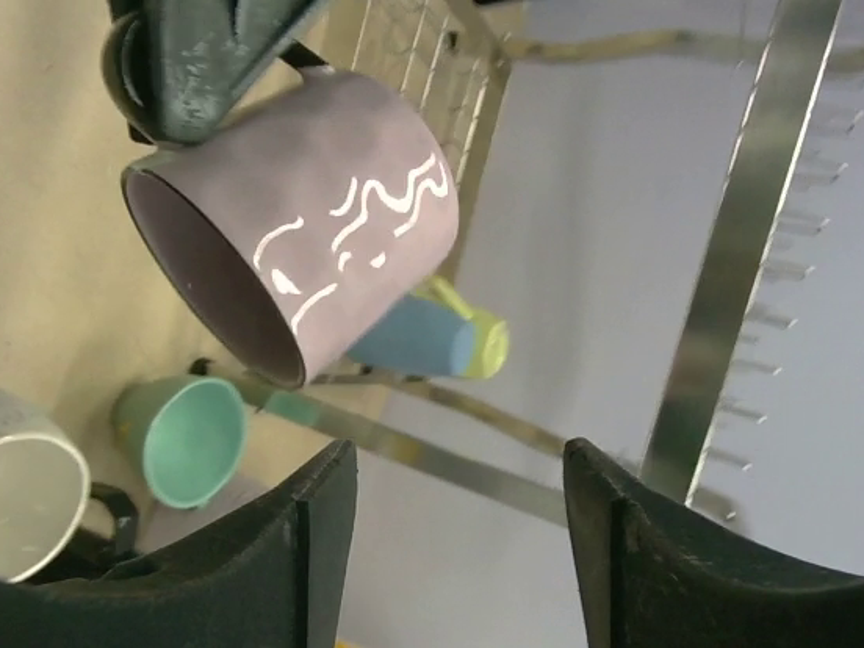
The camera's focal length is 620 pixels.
Which side edge of the image does the white cup at x=21, y=476 manage to be nearer to than the teal cup at x=180, y=423, right or left?
1: right
2: left
2
Is it true that the white cup at x=21, y=476 is anywhere but the left half of the image?
1: no
2: yes
1
From the camera's view, which side of the blue cup at x=420, y=337 faces away from the teal cup at x=180, y=423, right or left, so a sideways reach there won't hit the teal cup at x=180, y=423?
1: left
2: right
2
